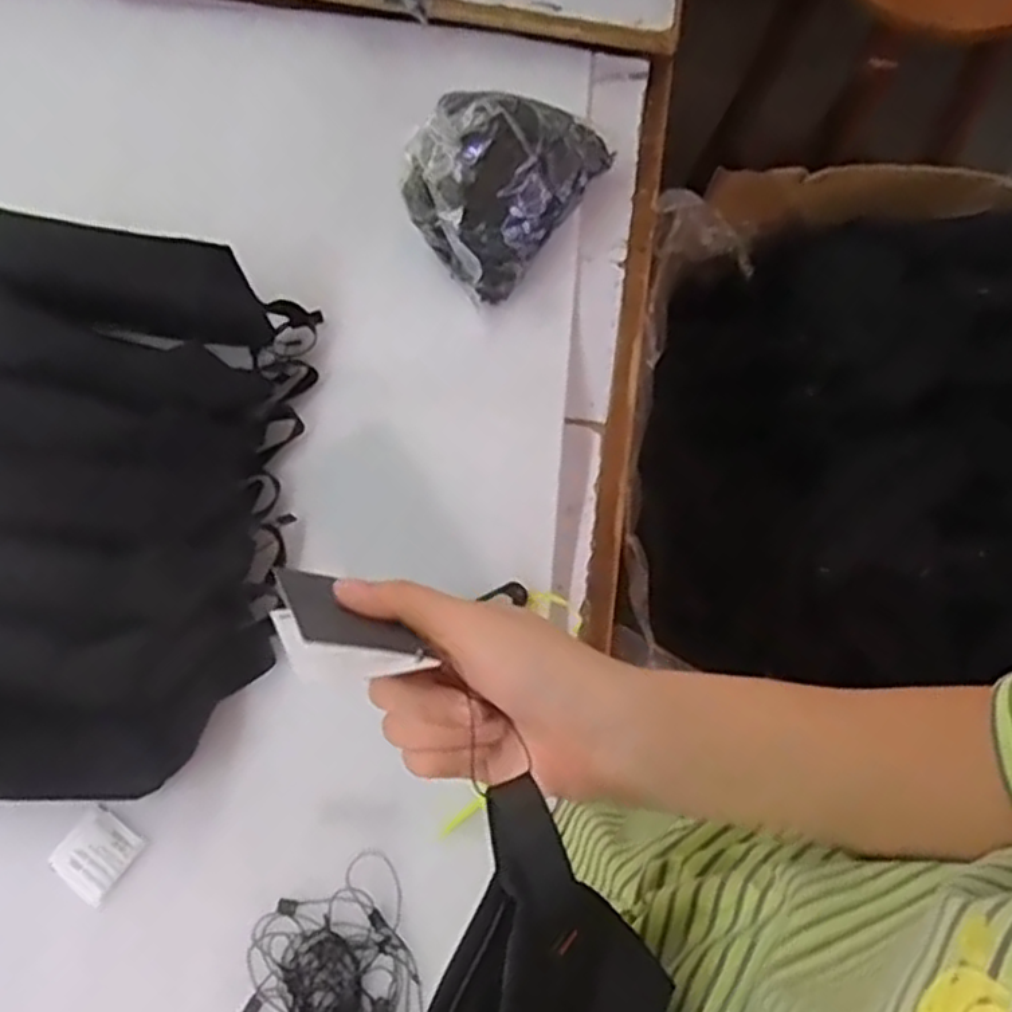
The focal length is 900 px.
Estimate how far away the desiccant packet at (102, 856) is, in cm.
50.3
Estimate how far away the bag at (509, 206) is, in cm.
63.3
